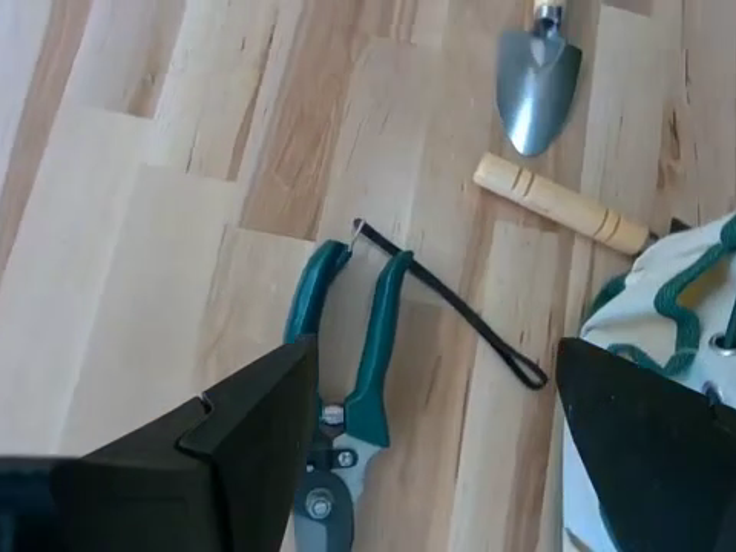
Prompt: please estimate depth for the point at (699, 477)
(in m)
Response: 0.062 meters

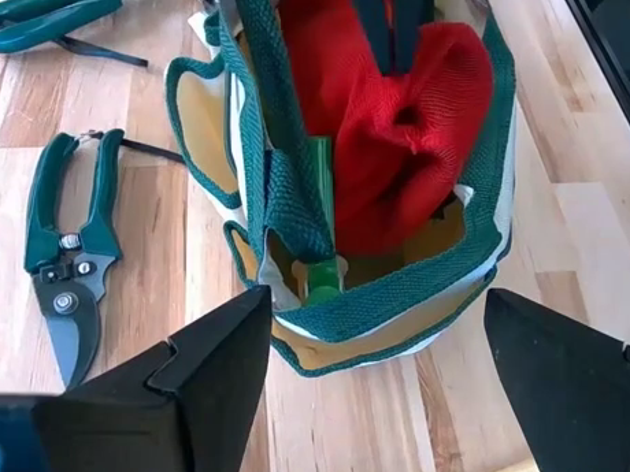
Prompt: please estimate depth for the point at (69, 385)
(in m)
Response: 0.243 meters

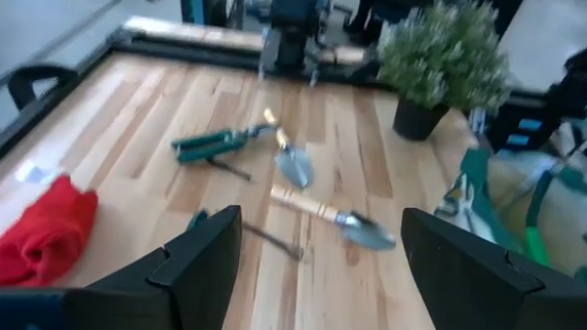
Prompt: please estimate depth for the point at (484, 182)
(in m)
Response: 0.307 meters

